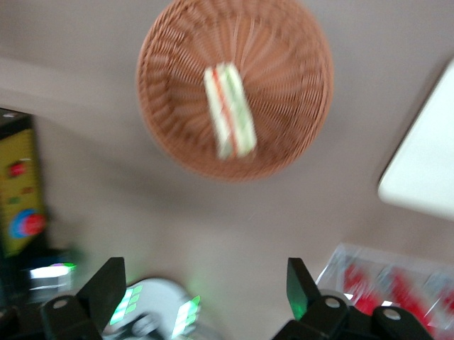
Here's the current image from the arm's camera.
- end effector to the reddish-brown wicker basket located at [273, 40] axial: 29.0 centimetres
- lateral correction for the reddish-brown wicker basket located at [273, 40]: right: 8.1 centimetres
- the reddish-brown wicker basket located at [273, 40] up/down from approach axis (gripper frame): up: 20.9 centimetres
